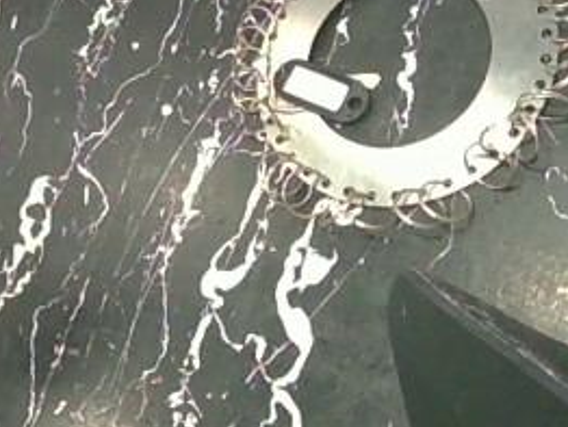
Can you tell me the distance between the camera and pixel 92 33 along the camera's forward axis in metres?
0.49

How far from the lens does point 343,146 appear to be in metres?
0.40

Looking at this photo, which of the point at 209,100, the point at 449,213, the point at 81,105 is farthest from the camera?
the point at 81,105

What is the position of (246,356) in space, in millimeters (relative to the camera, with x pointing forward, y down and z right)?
(400, 66, -19)

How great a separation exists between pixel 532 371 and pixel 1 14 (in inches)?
19.65

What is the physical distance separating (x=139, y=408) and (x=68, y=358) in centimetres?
5.3

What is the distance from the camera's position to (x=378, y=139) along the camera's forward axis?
400mm

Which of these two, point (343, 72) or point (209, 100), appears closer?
point (343, 72)

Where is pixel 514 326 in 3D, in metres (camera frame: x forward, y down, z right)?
(0.119, 0.015, 0.030)

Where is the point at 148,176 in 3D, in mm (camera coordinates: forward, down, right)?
(448, -20, -73)

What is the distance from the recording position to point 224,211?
16.69 inches

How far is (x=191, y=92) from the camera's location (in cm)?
45.1

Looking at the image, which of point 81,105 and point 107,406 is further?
point 81,105

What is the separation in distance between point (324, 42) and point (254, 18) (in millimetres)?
43

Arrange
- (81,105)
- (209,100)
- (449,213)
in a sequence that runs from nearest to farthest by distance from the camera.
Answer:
(449,213) → (209,100) → (81,105)

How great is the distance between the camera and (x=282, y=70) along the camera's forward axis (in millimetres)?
418

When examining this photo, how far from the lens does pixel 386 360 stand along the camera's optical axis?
0.37 metres

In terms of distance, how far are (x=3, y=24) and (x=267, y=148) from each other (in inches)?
8.63

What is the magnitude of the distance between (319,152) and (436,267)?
0.08m

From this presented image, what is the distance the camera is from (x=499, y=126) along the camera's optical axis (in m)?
0.38

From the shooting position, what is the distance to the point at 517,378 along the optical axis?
10.4cm

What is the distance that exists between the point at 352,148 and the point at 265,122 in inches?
1.87
